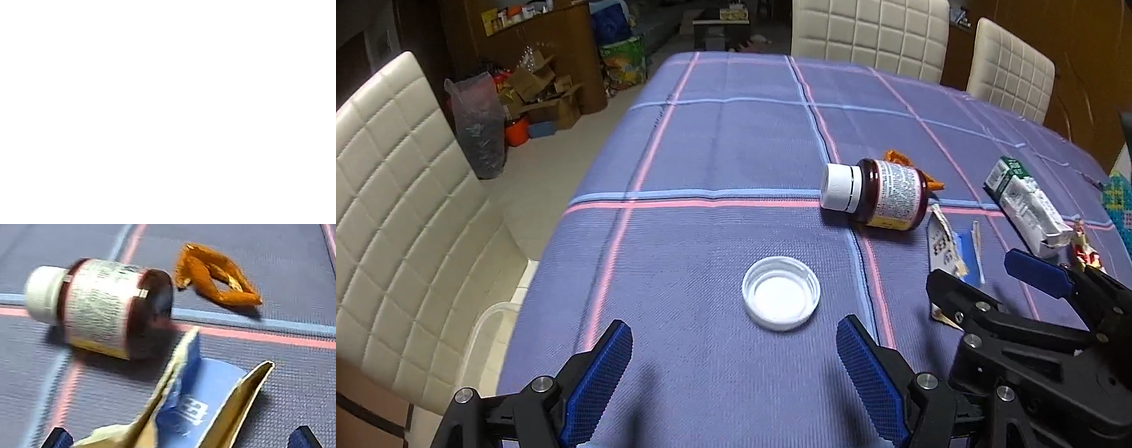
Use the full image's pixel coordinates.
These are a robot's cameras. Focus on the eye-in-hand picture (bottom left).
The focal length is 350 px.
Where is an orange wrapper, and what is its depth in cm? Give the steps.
Position in the image: (218, 276)
Edge pixels: (176, 261), (260, 295)
Apparent span = √((260 - 176)² + (295 - 261)²) = 91 px
Actual span ≈ 5.4 cm
Distance = focal length × actual span / apparent span = 350 × 5.4 / 91 = 20.8 cm
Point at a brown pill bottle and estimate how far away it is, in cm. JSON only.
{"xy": [105, 309], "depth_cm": 14.6}
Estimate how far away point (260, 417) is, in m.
0.15
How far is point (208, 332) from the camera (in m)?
0.19
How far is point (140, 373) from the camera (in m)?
0.17
